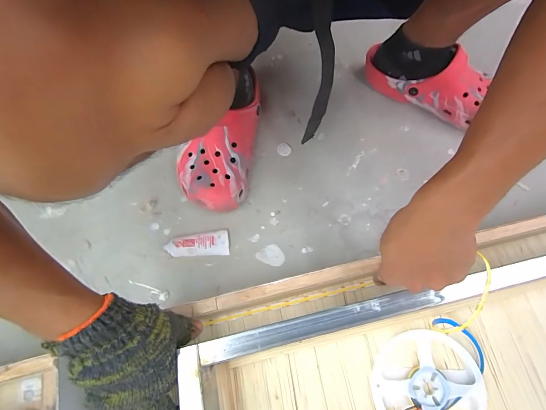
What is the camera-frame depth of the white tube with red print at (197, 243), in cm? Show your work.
Opposite edges: (164, 246), (229, 244)
Real size across the view ≈ 9.3 cm
Apparent size = √((229 − 164)² + (246 − 244)²) = 65 px
Focal length ≈ 310 px
Distance = focal length × real size / apparent size = 310 × 9.3 / 65 = 44.4 cm
